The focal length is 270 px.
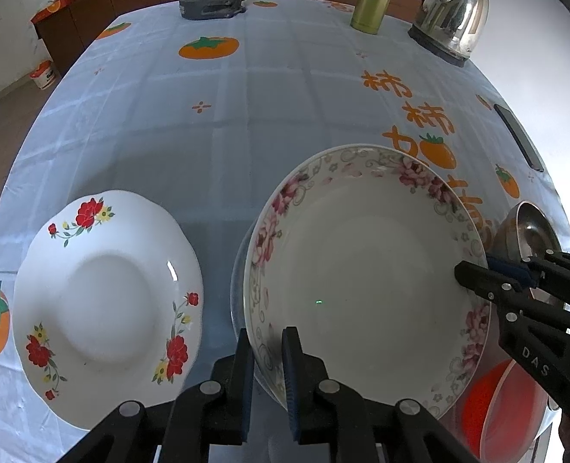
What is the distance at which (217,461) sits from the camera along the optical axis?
129mm

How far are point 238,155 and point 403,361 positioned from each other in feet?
0.697

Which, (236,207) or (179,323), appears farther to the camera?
(236,207)

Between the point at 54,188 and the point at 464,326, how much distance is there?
1.294 feet

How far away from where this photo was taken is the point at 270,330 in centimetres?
12.0

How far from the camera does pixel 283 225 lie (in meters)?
0.139

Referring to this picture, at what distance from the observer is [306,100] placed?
0.275 metres

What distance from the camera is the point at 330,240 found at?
156 mm

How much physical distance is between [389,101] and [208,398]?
0.363 meters

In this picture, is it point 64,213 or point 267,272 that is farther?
point 64,213

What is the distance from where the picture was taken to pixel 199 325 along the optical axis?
0.142 m

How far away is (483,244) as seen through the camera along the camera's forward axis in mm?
230

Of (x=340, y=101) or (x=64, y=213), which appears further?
(x=340, y=101)

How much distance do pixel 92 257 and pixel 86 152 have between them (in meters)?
0.132

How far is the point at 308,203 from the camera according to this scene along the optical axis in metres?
0.150

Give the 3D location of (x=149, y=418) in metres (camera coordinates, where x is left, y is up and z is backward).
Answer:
(0.040, -0.055, -0.057)

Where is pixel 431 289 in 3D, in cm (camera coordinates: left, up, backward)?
(-10.5, -3.8, -16.4)
